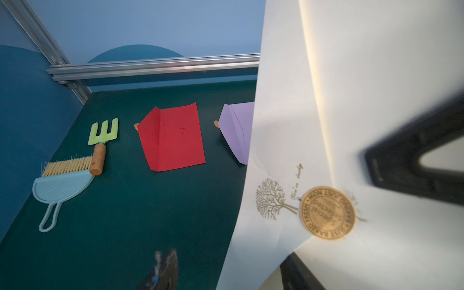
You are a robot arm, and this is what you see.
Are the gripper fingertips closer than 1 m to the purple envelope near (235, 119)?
Yes
